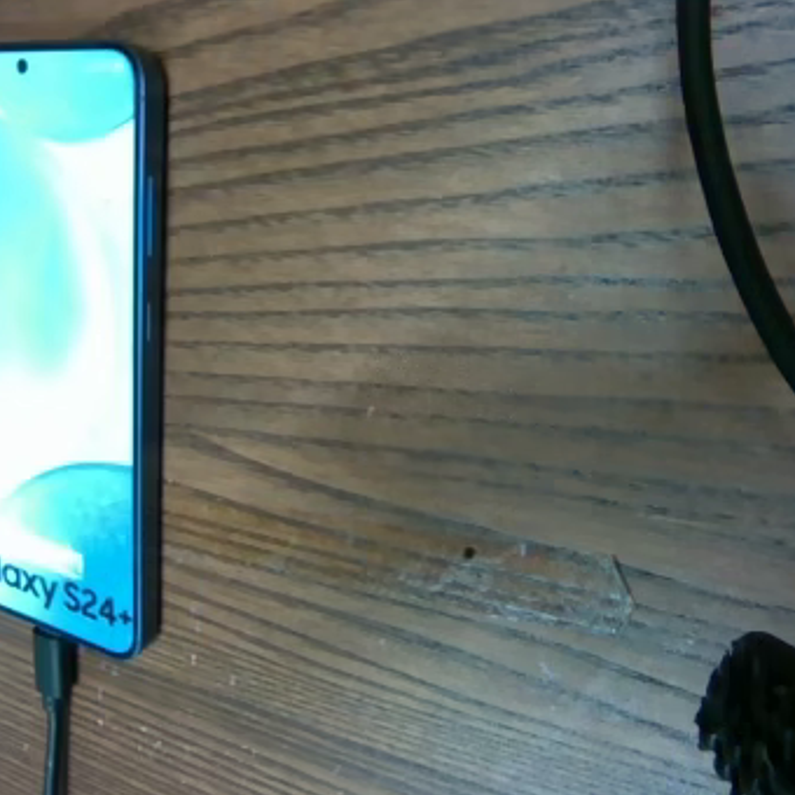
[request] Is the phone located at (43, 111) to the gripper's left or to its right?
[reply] left
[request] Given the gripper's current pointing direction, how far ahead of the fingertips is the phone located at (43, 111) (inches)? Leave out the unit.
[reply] 4.8
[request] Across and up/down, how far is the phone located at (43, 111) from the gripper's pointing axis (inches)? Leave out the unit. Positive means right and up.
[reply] -3.1, 2.2
